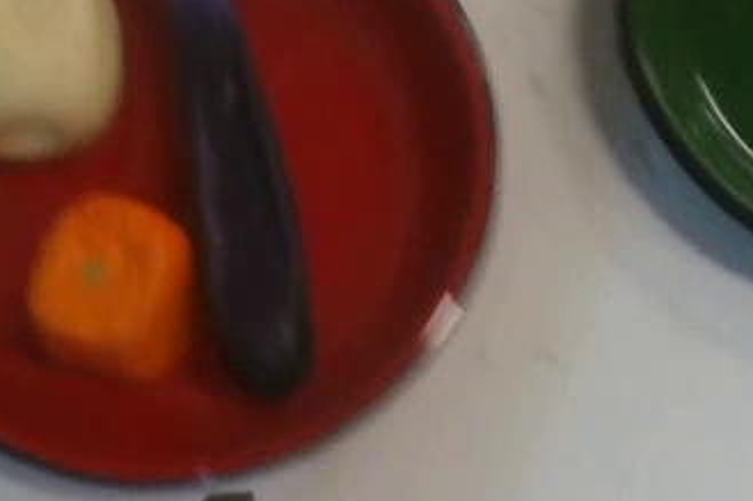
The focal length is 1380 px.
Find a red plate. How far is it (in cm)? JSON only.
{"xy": [371, 81], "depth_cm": 53.7}
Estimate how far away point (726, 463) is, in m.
0.500
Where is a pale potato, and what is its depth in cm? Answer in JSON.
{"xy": [24, 40], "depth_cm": 48.4}
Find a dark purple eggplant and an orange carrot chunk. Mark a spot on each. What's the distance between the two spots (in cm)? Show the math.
Dark purple eggplant: pixel (227, 195), depth ≈ 49.7 cm
Orange carrot chunk: pixel (113, 282), depth ≈ 47.5 cm
Offset in the image plane ≈ 4.9 cm
Depth offset = 49.7 − 47.5 = 2.2 cm
Total distance = √(offset in the image plane² + depth offset²) = √(4.9² + 2.2²) = 5.4 cm
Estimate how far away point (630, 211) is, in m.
0.526
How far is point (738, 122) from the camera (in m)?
0.520
